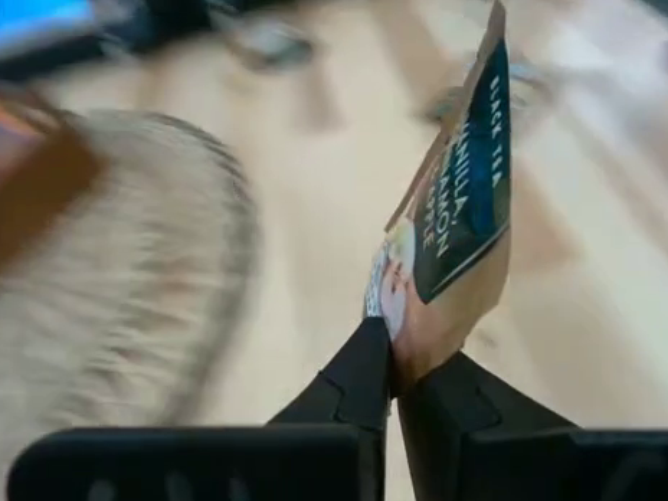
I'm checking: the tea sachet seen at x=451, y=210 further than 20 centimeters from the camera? No.
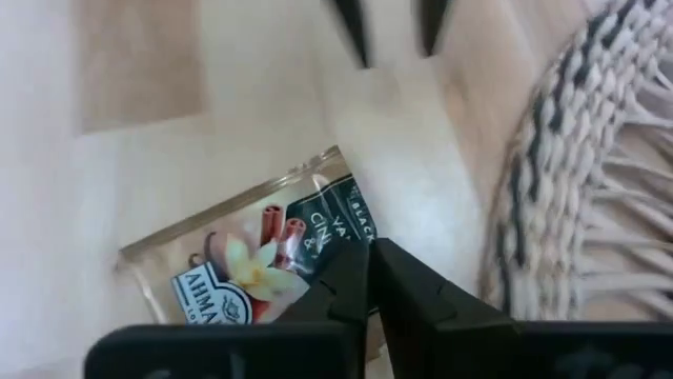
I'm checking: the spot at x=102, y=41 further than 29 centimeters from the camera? No.
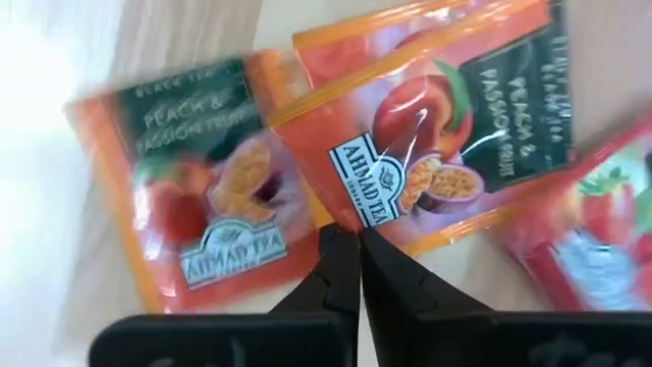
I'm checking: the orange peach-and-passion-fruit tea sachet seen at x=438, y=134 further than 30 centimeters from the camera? No.
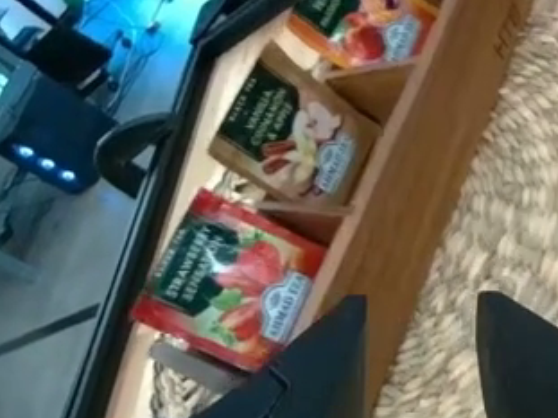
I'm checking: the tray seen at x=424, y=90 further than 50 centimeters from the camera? No.
